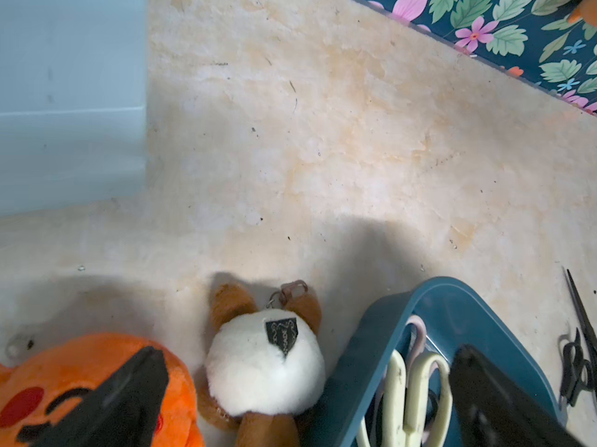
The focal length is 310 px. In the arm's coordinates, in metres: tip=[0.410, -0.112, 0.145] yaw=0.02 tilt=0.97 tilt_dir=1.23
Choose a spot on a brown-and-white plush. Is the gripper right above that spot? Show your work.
Brown-and-white plush: at (264, 365)
Spot straight below the gripper: (234, 348)
Error right in the image ≈ 0.016 m
Error up in the image ≈ -0.008 m
Image right, in the arm's axes = (cos(yaw), sin(yaw)) = (cos(0.02), sin(0.02)) = (1.000, 0.020)
Image up, in the arm's axes = (-sin(yaw), cos(yaw)) = (-0.020, 1.000)
Move = error right × image right + error up × image up = 0.016 × (1.000, 0.020) + (-0.008) × (-0.020, 1.000) = (0.016, -0.008) m
New position = tip + move = (0.410, -0.112) + (0.016, -0.008) = (0.426, -0.120) m
Length of the move = √(0.016² + (-0.008)²) = 0.018 m
Lined up (within 0.02 m)? 0.018 < 0.02, so yes
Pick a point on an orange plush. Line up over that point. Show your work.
Orange plush: at (39, 390)
Spot straight below the gripper: (234, 348)
Error right in the image ≈ -0.080 m
Error up in the image ≈ -0.012 m
Image right, in the arm's axes = (cos(yaw), sin(yaw)) = (cos(0.02), sin(0.02)) = (1.000, 0.020)
Image up, in the arm's axes = (-sin(yaw), cos(yaw)) = (-0.020, 1.000)
Move = error right × image right + error up × image up = -0.080 × (1.000, 0.020) + (-0.012) × (-0.020, 1.000) = (-0.080, -0.014) m
New position = tip + move = (0.410, -0.112) + (-0.080, -0.014) = (0.330, -0.126) m
Length of the move = √((-0.080)² + (-0.014)²) = 0.081 m
Lined up to begin with (within 0.02 m)? 0.081 ≥ 0.02, so no
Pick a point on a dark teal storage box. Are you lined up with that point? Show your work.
Dark teal storage box: at (460, 320)
Spot straight below the gripper: (234, 348)
Error right in the image ≈ 0.171 m
Error up in the image ≈ 0.015 m
Image right, in the arm's axes = (cos(yaw), sin(yaw)) = (cos(0.02), sin(0.02)) = (1.000, 0.020)
Image up, in the arm's axes = (-sin(yaw), cos(yaw)) = (-0.020, 1.000)
Move = error right × image right + error up × image up = 0.171 × (1.000, 0.020) + 0.015 × (-0.020, 1.000) = (0.171, 0.018) m
New position = tip + move = (0.410, -0.112) + (0.171, 0.018) = (0.581, -0.094) m
Length of the move = √(0.171² + 0.018²) = 0.172 m
Lined up (within 0.02 m)? 0.172 ≥ 0.02, so no
